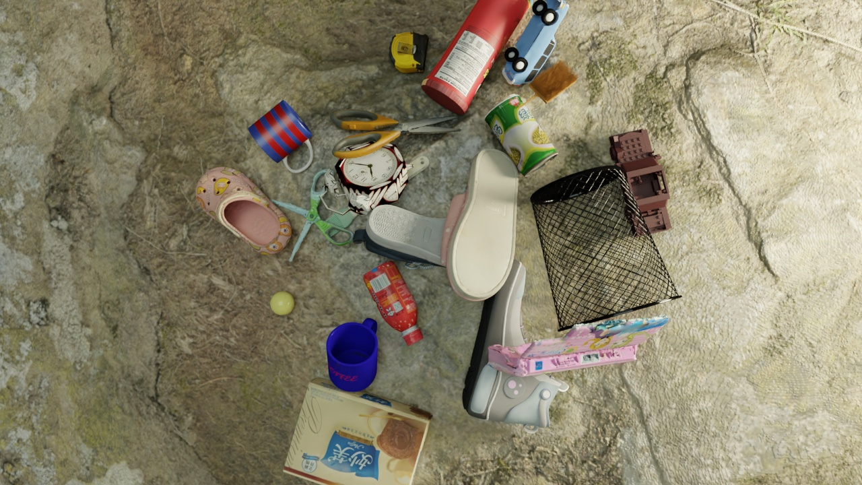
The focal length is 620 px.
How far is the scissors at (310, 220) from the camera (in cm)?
105.0
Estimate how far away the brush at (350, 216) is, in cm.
105.0
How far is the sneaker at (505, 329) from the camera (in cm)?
98.1
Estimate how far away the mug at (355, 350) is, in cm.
99.6
